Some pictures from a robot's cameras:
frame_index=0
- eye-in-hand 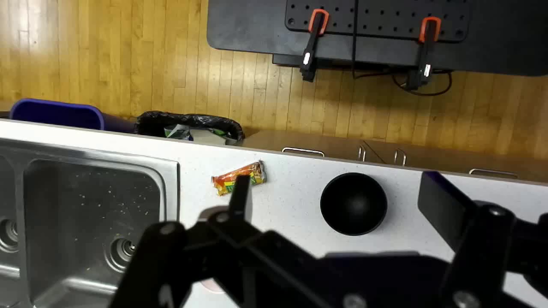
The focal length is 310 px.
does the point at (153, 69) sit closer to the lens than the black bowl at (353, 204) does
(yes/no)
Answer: No.
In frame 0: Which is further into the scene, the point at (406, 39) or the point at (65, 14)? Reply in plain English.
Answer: The point at (65, 14), by depth.
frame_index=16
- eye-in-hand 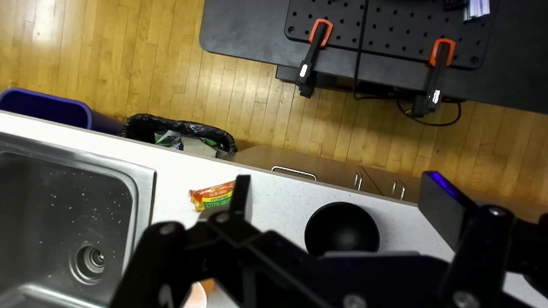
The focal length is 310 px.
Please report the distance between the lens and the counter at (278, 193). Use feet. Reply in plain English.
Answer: Roughly 2.0 ft.
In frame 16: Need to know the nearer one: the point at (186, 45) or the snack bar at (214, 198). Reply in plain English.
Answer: The snack bar at (214, 198), by the look of it.
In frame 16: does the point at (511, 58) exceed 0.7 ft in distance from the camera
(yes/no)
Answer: Yes.
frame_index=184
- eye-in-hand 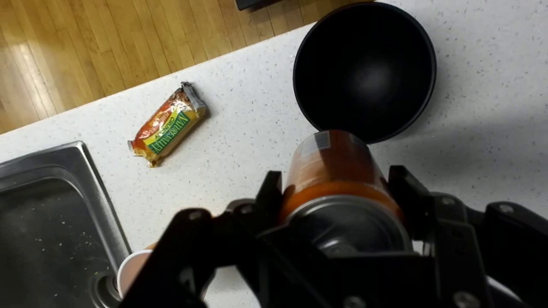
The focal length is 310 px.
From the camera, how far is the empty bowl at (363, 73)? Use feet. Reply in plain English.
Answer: It's roughly 1.1 ft from the lens.
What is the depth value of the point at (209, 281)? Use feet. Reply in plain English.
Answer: 0.4 ft.
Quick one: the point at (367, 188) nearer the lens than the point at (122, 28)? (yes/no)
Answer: Yes.
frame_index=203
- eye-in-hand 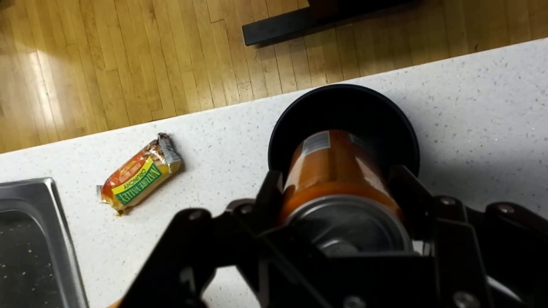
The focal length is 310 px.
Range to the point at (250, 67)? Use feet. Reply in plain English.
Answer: The camera is 4.2 ft from the point at (250, 67).
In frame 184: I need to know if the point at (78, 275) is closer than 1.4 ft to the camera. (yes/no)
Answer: No.
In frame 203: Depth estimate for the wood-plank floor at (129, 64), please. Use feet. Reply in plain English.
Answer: Depth: 4.7 ft.
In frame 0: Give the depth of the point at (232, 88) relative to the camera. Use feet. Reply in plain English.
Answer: Looks like 5.2 ft.
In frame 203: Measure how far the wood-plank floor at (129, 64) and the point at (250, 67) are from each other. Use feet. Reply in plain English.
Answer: I get 1.9 ft.
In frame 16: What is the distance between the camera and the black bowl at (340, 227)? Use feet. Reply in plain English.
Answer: The black bowl at (340, 227) sits about 1.9 ft away.
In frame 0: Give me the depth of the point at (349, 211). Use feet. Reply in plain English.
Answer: Around 2.1 ft.
